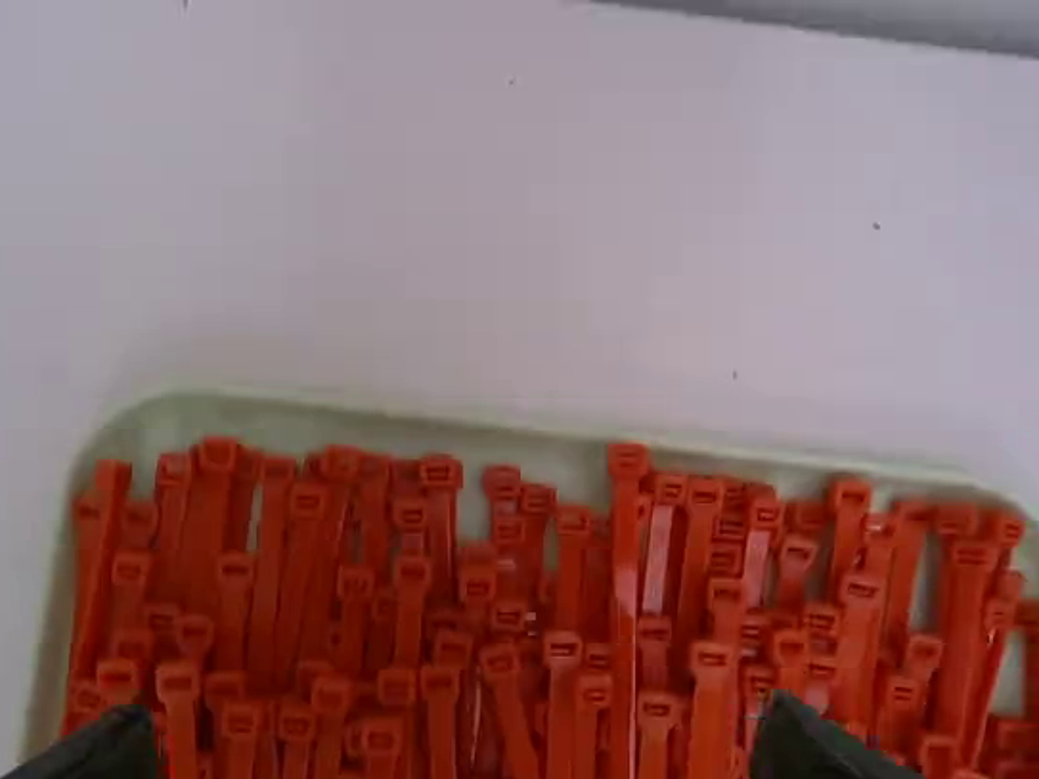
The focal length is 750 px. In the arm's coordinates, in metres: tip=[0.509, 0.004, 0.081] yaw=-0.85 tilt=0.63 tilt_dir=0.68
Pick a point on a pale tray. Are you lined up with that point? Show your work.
Pale tray: pixel (301, 425)
Going straight down, the gripper lands at: (444, 671)
Offset right in the picture ~ -0.037 m
Offset up in the picture ~ 0.062 m
Picture right, in the arm's axes = (cos(yaw), sin(yaw)) = (cos(-0.85), sin(-0.85)) = (0.660, -0.751)
Picture up, in the arm's axes = (-sin(yaw), cos(yaw)) = (0.751, 0.660)
Move = offset right * picture right + offset up * picture up = -0.037 * (0.660, -0.751) + 0.062 * (0.751, 0.660) = (0.022, 0.069) m
Goal = tip + move = (0.509, 0.004) + (0.022, 0.069) = (0.531, 0.073) m
Length of the move = sqrt(0.022**2 + 0.069**2) = 0.072 m
Lined up (within 0.02 m)? 0.072 >= 0.02, so no
